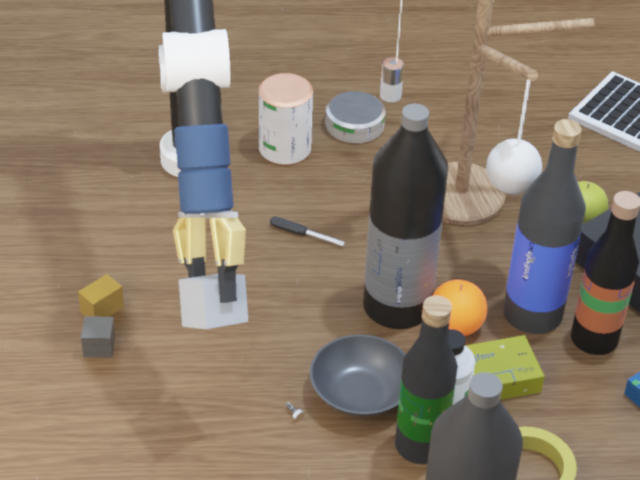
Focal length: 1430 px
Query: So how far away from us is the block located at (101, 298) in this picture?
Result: 1.76 m
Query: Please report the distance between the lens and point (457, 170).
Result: 1.94 m
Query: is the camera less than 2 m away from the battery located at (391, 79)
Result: yes
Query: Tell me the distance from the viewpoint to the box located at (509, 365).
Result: 1.71 m
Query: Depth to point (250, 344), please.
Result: 1.76 m
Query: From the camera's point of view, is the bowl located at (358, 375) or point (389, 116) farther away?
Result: point (389, 116)
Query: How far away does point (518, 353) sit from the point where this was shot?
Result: 1.72 m
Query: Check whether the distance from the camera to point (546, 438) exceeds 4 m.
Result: no
